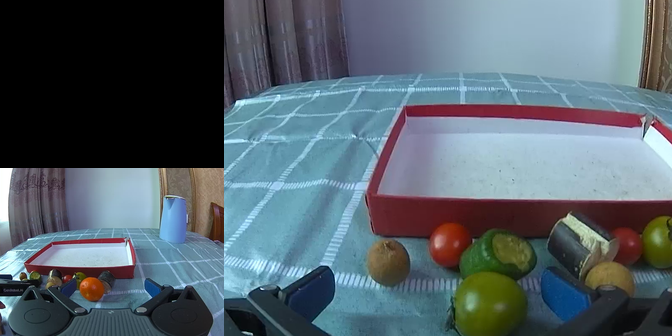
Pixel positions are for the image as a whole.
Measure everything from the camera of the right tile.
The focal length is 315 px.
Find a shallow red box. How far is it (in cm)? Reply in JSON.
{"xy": [548, 213], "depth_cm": 19.3}
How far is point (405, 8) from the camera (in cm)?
110.4
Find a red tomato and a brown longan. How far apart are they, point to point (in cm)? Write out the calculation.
Red tomato: at (449, 243), depth ~ 18.1 cm
Brown longan: at (387, 261), depth ~ 16.5 cm
Offset across the image ~ 3.4 cm
Depth offset = 18.1 - 16.5 = 1.6 cm
Distance = sqrt(offset across the image**2 + depth offset**2) = sqrt(3.4**2 + 1.6**2) = 3.8 cm
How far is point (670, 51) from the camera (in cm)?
77.5
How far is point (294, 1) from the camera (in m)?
0.96
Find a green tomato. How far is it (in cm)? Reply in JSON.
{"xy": [489, 306], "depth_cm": 12.8}
